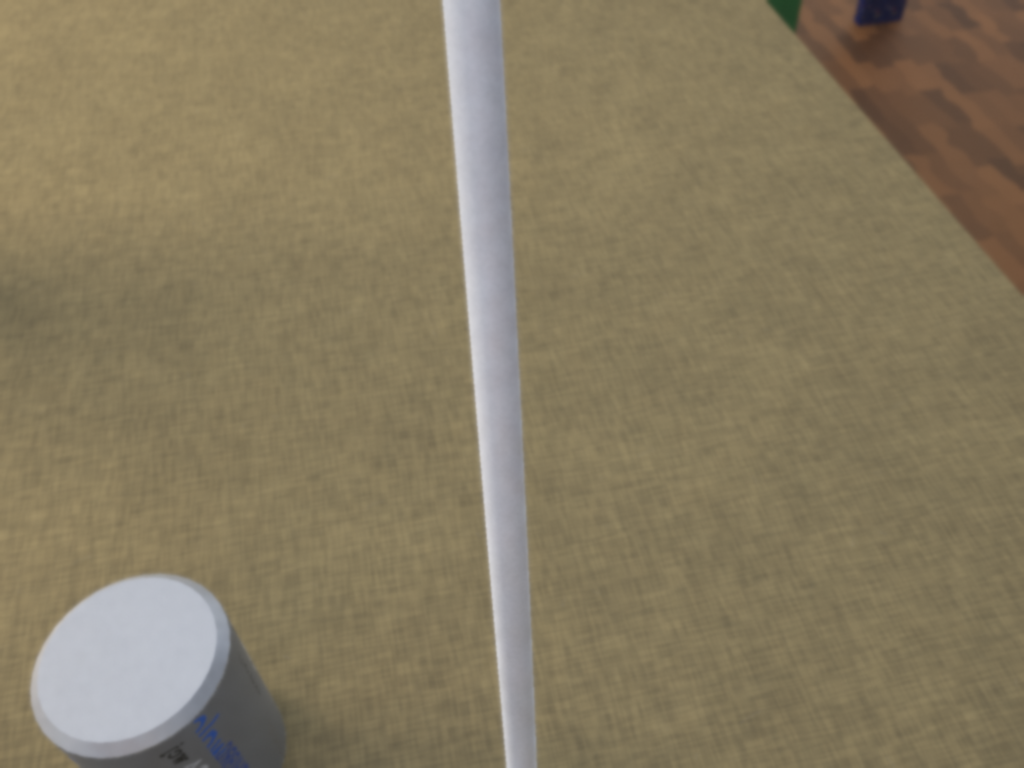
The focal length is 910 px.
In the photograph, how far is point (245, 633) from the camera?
46.8 centimetres

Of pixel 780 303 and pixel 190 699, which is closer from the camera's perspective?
pixel 190 699

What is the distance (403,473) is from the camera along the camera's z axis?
0.533 meters

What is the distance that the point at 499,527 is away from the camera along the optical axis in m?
0.156

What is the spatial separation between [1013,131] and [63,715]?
8.573 feet

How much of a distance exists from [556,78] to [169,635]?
628mm

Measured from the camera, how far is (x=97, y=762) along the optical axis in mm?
326

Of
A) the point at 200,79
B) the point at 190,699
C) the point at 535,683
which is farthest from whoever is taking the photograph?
the point at 200,79

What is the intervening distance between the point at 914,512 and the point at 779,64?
1.598 ft

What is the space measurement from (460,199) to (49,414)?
20.91 inches

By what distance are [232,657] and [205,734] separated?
0.029 metres

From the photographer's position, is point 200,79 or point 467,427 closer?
point 467,427

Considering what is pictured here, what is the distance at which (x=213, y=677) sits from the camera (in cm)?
33.9

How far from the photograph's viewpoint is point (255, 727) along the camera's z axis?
380mm

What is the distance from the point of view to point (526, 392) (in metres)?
0.572

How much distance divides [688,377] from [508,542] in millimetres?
434

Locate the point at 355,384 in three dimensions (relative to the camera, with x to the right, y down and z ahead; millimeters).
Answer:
(-100, 0, 581)

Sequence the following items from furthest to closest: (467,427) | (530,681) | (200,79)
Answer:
(200,79)
(467,427)
(530,681)

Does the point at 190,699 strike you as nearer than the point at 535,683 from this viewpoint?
Yes

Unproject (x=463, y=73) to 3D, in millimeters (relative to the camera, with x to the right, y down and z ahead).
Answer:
(-6, -39, 115)

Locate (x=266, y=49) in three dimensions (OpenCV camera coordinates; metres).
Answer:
(-0.237, -0.322, 0.873)

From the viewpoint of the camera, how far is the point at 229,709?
35.2 centimetres

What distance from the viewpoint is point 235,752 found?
36.8 cm
